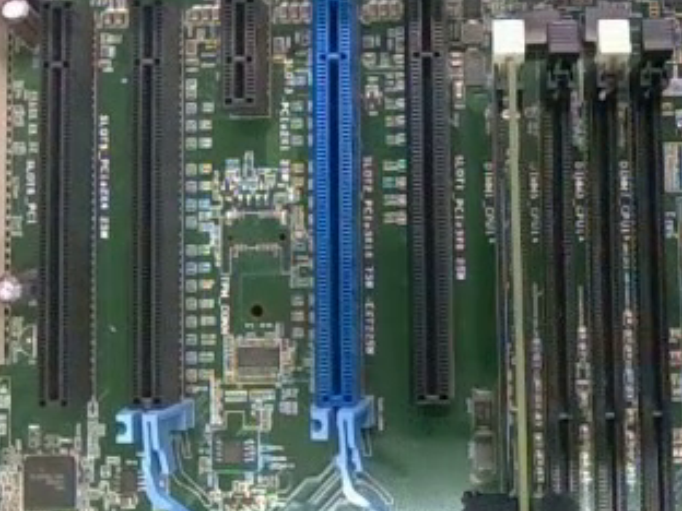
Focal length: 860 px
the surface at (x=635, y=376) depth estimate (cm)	18
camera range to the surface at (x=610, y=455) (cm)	19
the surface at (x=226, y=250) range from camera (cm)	20
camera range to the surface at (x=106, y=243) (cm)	21
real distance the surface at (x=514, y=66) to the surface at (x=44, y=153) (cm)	11
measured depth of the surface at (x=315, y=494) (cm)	20
